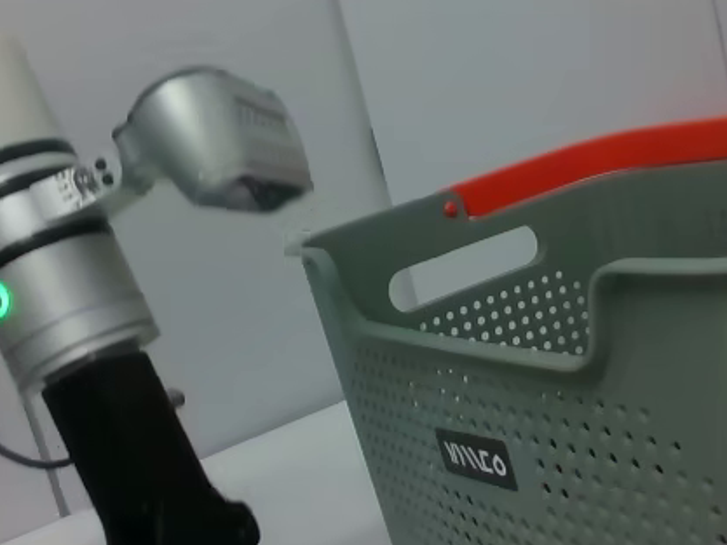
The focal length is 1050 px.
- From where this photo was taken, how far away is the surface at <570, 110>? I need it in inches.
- 29 inches
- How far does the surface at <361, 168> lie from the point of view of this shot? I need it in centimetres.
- 97 centimetres
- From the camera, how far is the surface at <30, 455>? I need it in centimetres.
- 86 centimetres
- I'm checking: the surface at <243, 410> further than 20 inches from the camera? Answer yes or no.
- Yes
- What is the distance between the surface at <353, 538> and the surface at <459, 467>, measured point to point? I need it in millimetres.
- 216 millimetres
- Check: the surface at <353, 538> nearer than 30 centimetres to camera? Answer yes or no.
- No
